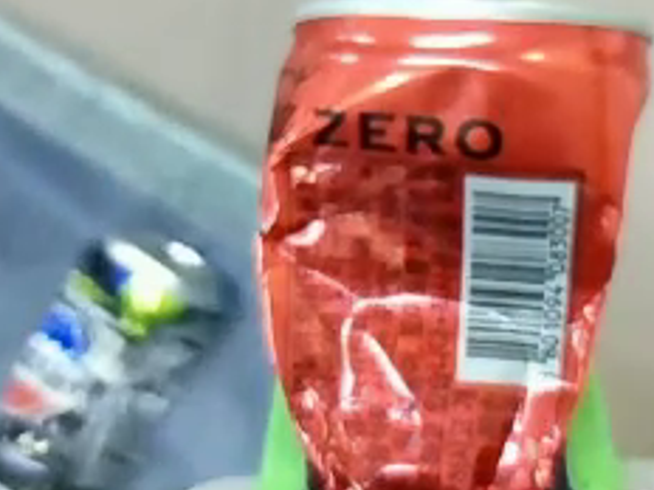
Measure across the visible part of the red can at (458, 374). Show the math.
Actual size ~ 3.6 cm
Edge pixels: (268, 348), (581, 392)
Apparent size = sqrt((581 - 268)**2 + (392 - 348)**2) = 316 px
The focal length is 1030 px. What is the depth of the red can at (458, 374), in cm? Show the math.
Depth = focal length * actual size / apparent size = 1030 * 3.6 / 316 = 11.7 cm
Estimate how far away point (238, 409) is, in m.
0.387
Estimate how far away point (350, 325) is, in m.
0.115
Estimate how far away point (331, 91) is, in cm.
11.3
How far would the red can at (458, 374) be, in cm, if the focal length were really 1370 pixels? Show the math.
Depth = focal length * actual size / apparent size = 1370 * 3.6 / 316 = 15.6 cm
